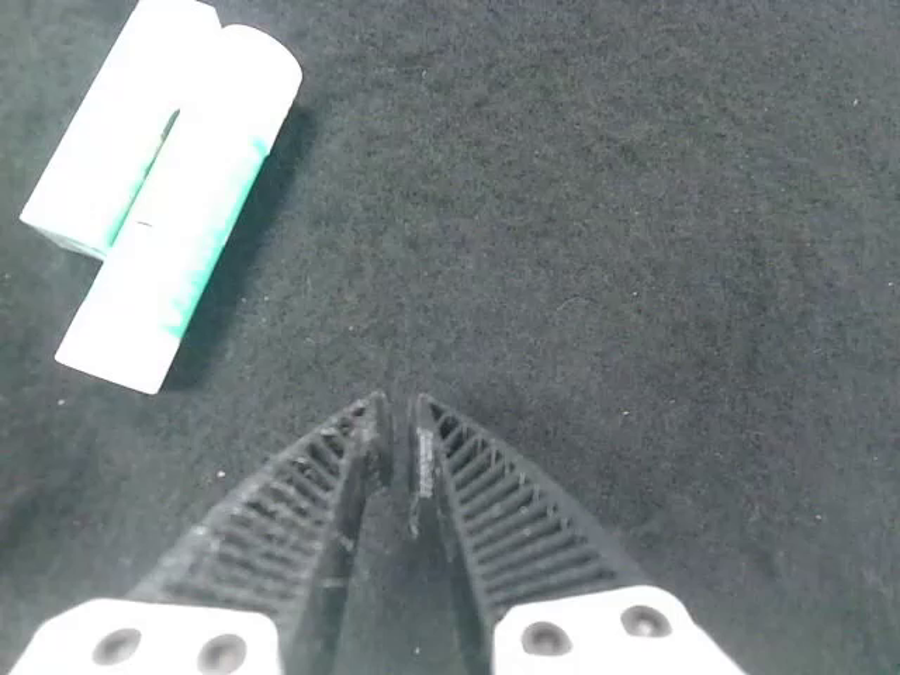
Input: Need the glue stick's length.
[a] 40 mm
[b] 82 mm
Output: b
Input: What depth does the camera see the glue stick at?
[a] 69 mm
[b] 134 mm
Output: b
